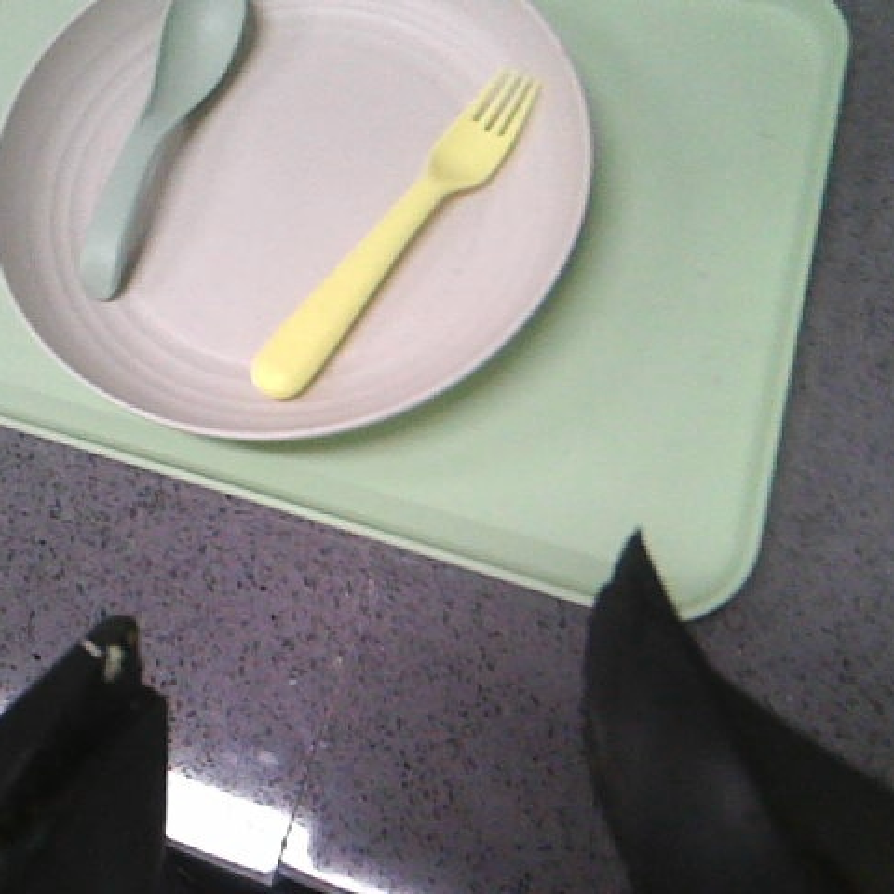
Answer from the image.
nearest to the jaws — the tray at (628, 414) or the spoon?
The tray

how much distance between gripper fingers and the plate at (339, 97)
31.5 cm

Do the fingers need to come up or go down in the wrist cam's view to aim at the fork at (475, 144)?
Up

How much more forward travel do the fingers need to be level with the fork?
28.1 cm

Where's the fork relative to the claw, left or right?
Right

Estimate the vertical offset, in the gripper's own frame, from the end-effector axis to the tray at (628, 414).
Down 3.9 cm

